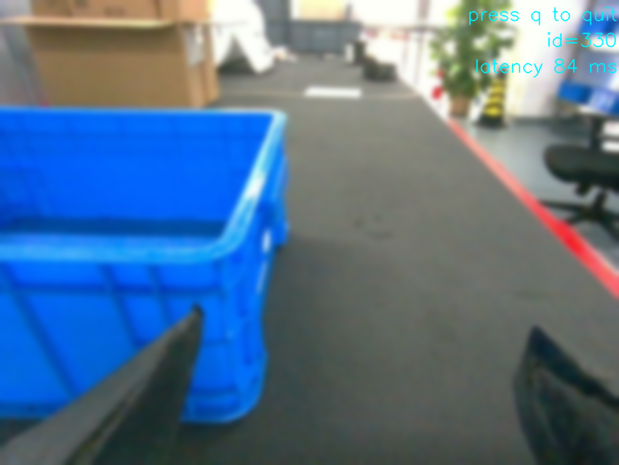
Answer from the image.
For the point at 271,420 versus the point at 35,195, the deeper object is the point at 35,195.
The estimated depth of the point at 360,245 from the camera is fifty-four centimetres.
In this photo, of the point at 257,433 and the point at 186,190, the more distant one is the point at 186,190.
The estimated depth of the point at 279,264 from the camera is fifty centimetres.
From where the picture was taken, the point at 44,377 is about twenty-eight centimetres away.
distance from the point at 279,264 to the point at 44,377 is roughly twenty-seven centimetres
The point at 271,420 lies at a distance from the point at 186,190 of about thirty-four centimetres.
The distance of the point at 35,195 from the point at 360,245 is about forty-seven centimetres.
